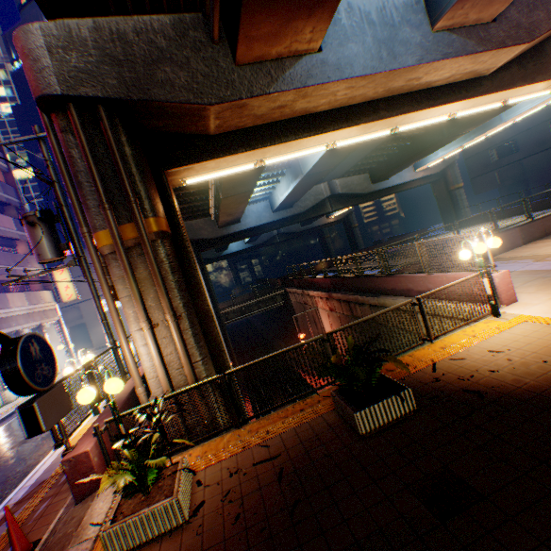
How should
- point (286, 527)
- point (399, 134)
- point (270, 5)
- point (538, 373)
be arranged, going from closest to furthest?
point (286, 527) < point (538, 373) < point (270, 5) < point (399, 134)

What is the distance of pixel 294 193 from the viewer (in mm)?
23825

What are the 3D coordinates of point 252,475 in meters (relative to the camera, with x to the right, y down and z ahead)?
(-0.36, 3.18, 4.86)

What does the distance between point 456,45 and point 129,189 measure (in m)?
9.22

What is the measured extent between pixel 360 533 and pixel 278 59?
871cm

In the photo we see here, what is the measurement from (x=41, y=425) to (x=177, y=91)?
654 centimetres

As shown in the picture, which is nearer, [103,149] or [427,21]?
[103,149]

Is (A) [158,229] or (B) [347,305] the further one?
(B) [347,305]

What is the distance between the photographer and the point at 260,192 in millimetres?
25549

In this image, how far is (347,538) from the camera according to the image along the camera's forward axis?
335cm

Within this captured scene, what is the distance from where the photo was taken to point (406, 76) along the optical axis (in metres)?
8.14

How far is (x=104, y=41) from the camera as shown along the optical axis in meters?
6.22

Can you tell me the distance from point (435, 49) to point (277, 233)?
49.3 m

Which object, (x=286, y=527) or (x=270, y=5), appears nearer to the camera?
(x=286, y=527)

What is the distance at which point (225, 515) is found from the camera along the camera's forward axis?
4.24 meters

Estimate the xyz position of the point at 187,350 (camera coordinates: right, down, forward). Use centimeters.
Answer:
(-195, 166, 677)

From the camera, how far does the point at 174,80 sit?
256 inches

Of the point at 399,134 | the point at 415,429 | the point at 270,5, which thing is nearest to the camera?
the point at 415,429

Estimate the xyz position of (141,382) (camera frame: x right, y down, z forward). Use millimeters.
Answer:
(-3182, 2550, 7312)

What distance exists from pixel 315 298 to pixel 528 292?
50.3ft

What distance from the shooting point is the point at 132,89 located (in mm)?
6322

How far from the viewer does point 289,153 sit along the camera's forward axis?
9.34 m

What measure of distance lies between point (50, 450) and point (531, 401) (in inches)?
500
